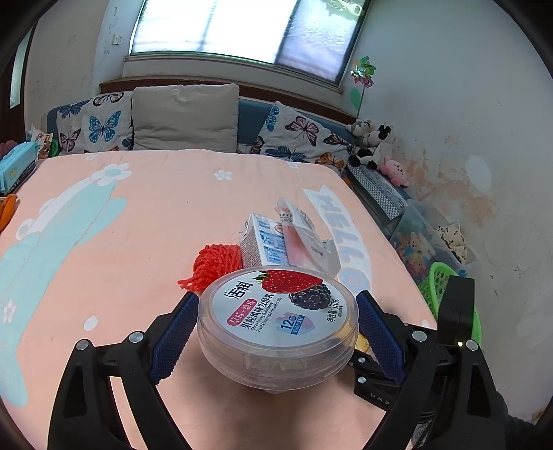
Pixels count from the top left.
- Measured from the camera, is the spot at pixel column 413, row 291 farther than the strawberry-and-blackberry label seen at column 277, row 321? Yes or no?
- Yes.
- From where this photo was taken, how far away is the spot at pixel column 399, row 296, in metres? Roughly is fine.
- Roughly 0.32m.
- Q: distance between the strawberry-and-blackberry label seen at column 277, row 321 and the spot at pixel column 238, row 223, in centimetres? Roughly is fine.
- Roughly 26cm.
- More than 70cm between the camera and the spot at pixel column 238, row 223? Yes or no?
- No.
